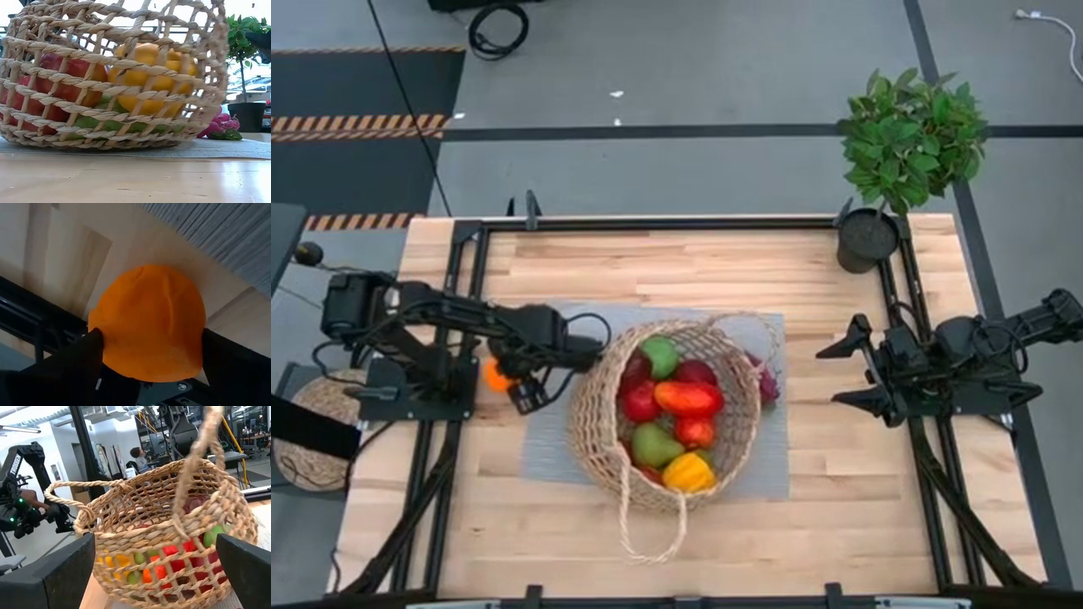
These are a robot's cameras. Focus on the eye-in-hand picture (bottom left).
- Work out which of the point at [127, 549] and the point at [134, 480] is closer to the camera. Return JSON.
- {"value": "point at [127, 549]"}
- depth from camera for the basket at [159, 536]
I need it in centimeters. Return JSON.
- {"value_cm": 19}
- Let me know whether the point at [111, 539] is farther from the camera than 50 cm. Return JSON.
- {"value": false}
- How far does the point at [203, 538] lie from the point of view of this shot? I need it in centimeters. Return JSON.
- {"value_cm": 19}
